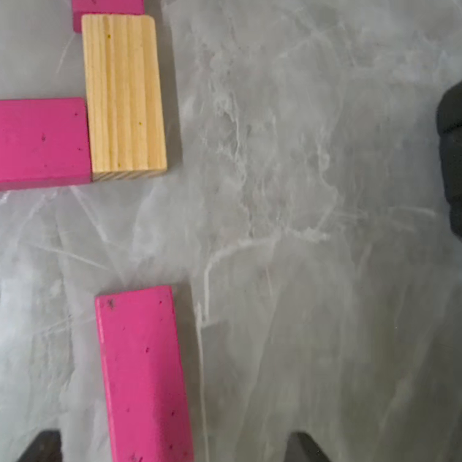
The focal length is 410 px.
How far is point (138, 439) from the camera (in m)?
0.145
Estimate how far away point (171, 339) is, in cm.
15.1
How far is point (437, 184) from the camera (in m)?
0.203
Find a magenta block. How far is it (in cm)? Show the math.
Position in the image: (151, 444)
Endpoints: (105, 388), (184, 379)
Size in the image = sqrt((184 - 105)^2 + (388 - 379)^2) = 80 px
Physical size: about 2.8 cm
Depth = focal length * physical size / size in the image = 410 * 2.8 / 80 = 14.3 cm
